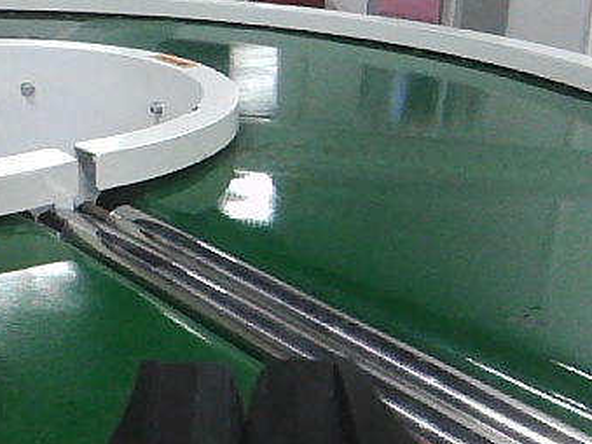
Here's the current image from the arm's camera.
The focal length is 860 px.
Input: The spot at pixel (261, 116) and the spot at pixel (28, 25): which one is nearer to the camera? Answer in a sentence.
Output: From the camera's viewpoint, the closer of the spot at pixel (261, 116) and the spot at pixel (28, 25) is the spot at pixel (261, 116).
Input: If I'm looking through this camera, how far away is the spot at pixel (6, 126)? Answer in a sentence.
Output: The distance between the camera and the spot at pixel (6, 126) comes out to 43.7 in.
Input: Tell me the distance from the camera to the spot at pixel (165, 236). Answer in a sentence.
Output: The spot at pixel (165, 236) lies at roughly 25.1 in from the camera.
Input: the depth at the spot at pixel (519, 380)? Answer in a sentence.
Output: The distance from the camera to the spot at pixel (519, 380) is 19.1 in.
Input: Does the spot at pixel (88, 18) sit beyond the 100 in mark from the camera? Return a boolean.
Output: False
Input: What's the depth to the spot at pixel (61, 383)? Answer in a sentence.
Output: From the viewpoint of this photo, the spot at pixel (61, 383) is 17.5 in away.
Input: distance from the spot at pixel (88, 18) to the spot at pixel (519, 380)? Answer in a sentence.
Output: A straight line from the spot at pixel (88, 18) to the spot at pixel (519, 380) would be 49.0 in long.
Input: Distance from the spot at pixel (61, 383) to the spot at pixel (261, 116)? Answer in a sentence.
Output: The spot at pixel (261, 116) and the spot at pixel (61, 383) are 22.4 in apart.
